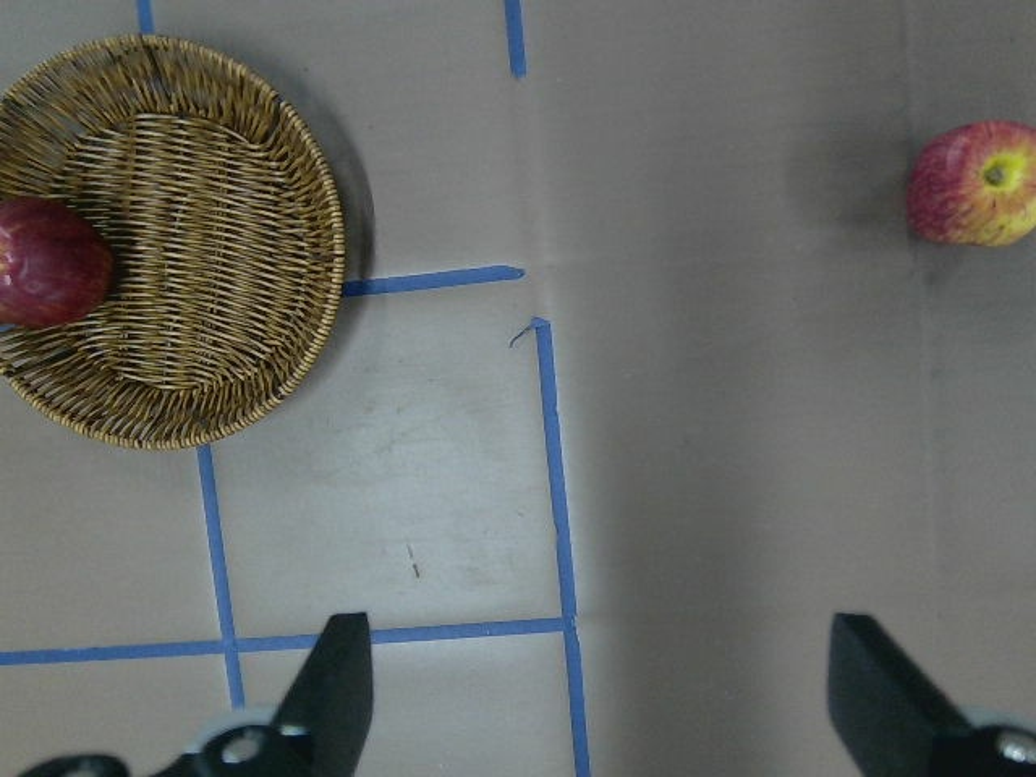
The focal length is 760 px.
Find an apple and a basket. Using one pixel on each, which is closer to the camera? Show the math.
Apple: pixel (973, 177), depth ≈ 41.0 cm
Basket: pixel (156, 136), depth ≈ 47.6 cm
Compare the depths: 41.0 < 47.6
Answer: apple
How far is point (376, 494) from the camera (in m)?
0.50
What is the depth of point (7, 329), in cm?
48.1
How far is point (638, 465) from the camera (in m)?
0.49
